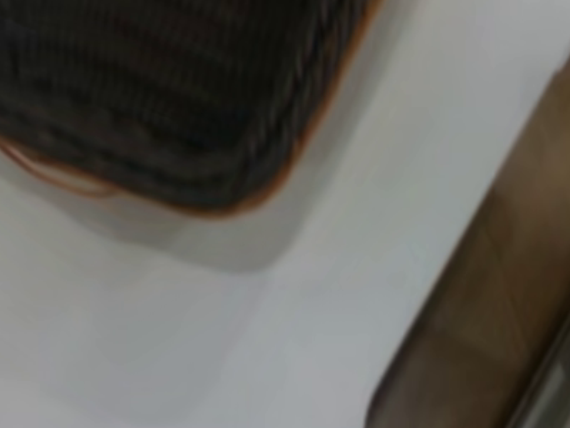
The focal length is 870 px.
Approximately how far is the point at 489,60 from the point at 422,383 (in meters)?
0.803

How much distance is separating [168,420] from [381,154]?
0.570 feet

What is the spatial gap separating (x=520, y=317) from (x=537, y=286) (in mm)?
51

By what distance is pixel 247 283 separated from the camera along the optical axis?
454 millimetres

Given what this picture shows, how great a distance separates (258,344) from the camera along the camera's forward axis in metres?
0.447

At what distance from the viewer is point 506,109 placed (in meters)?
0.461

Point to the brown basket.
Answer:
(47, 169)

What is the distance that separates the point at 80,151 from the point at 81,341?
0.144 m

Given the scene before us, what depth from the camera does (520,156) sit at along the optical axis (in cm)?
125.5

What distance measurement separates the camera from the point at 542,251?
1227 mm

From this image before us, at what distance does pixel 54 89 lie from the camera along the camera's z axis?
1.417ft

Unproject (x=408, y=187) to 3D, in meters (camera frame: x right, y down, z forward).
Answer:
(0.065, -0.014, 0.458)

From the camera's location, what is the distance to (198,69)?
0.428 metres

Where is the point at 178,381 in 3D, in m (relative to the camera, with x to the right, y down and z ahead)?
(-0.053, 0.084, 0.445)

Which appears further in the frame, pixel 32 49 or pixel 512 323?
pixel 512 323

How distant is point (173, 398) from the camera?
0.443m

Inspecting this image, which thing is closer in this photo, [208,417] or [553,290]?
[208,417]
